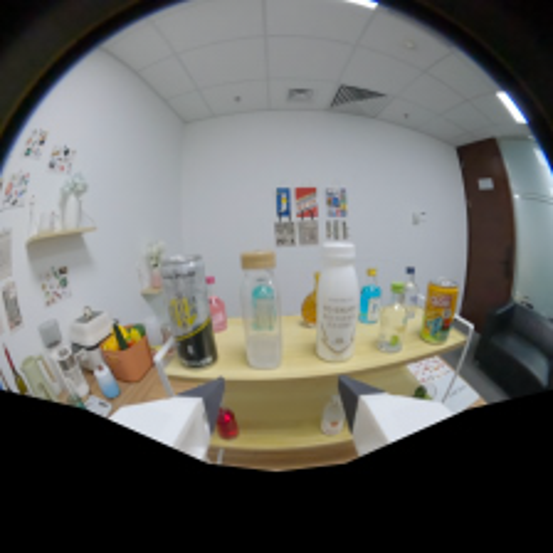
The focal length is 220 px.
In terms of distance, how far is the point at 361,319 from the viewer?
14.30 inches

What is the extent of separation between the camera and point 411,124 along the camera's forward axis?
1.649 meters

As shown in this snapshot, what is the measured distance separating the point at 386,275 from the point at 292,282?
103.2 cm

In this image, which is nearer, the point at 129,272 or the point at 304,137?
the point at 129,272

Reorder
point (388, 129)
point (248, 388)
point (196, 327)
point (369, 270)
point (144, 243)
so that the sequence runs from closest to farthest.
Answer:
point (196, 327), point (369, 270), point (248, 388), point (144, 243), point (388, 129)

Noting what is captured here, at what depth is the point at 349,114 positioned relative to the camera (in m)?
1.754

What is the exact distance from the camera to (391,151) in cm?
184.1

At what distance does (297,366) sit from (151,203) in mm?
1644

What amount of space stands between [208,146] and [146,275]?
1425 millimetres

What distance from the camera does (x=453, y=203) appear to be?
1.952m

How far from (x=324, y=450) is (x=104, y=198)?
144.1cm

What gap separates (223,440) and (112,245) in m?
1.174

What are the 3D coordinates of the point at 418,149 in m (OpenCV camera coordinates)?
(1.726, -1.569, 1.816)

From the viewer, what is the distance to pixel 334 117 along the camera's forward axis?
1.768 metres

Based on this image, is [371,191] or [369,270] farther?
[371,191]

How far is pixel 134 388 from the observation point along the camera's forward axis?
22.90 inches

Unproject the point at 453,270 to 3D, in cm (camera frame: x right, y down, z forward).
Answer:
(234.0, -10.2, 213.6)

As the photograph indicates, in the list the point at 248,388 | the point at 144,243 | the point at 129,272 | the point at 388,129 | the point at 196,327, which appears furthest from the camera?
the point at 388,129

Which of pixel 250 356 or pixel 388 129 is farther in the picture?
pixel 388 129

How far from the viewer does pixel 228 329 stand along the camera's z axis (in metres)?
0.376

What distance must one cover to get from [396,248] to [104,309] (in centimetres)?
256.4

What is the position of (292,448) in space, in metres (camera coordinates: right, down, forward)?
(0.027, 0.285, 0.276)

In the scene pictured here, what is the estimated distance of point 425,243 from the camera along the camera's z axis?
2.057 metres
